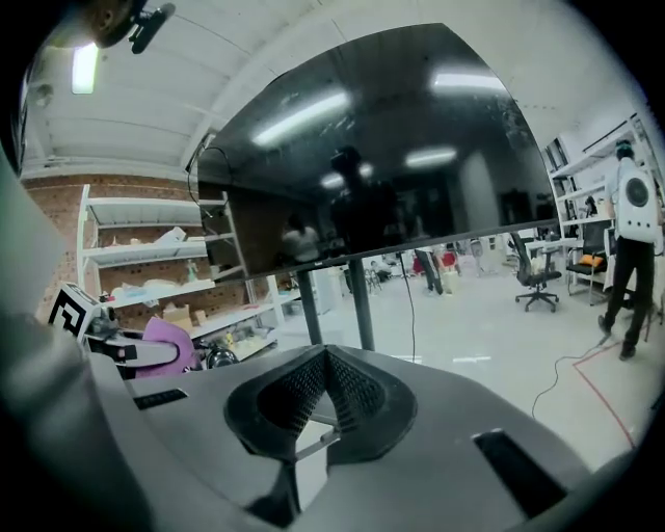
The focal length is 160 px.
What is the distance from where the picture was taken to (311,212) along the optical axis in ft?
1.25

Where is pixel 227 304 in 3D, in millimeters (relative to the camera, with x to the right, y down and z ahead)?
(-1495, 549, 2039)

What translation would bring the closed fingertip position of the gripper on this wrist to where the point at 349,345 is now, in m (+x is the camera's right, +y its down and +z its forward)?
(0.189, 0.634, 1.188)

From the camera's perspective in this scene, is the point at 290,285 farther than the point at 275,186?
Yes

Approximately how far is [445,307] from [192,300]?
367.1 centimetres

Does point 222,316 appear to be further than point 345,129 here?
Yes

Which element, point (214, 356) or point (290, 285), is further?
point (290, 285)

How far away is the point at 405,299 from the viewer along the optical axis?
3.05m

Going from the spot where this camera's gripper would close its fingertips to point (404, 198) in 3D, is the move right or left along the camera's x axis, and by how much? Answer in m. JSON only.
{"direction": "right", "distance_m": 0.162}

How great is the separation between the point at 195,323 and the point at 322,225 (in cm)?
180.2

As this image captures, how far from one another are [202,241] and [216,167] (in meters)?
1.14

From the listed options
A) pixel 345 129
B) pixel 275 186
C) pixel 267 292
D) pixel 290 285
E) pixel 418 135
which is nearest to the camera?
pixel 418 135

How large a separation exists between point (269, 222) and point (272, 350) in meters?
2.01

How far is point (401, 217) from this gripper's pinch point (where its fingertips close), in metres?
0.29

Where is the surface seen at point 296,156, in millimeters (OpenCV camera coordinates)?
(-87, -299, 366)

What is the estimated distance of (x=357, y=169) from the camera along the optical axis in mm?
313

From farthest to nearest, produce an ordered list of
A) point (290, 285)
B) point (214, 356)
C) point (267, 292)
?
point (290, 285) > point (267, 292) > point (214, 356)

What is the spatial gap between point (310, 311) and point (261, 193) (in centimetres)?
43.6

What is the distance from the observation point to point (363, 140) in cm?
29.4

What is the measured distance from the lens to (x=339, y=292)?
12.886 feet

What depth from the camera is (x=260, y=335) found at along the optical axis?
198.1 cm

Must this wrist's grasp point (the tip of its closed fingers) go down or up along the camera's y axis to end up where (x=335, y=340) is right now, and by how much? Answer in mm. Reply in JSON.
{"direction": "down", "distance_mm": 600}

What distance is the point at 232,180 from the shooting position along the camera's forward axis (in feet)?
1.58

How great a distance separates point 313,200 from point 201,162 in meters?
0.73

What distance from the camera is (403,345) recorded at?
1.52 metres

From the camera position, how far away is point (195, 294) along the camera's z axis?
1675 millimetres

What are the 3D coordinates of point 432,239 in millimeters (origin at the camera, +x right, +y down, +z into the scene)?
(207, -56, 278)
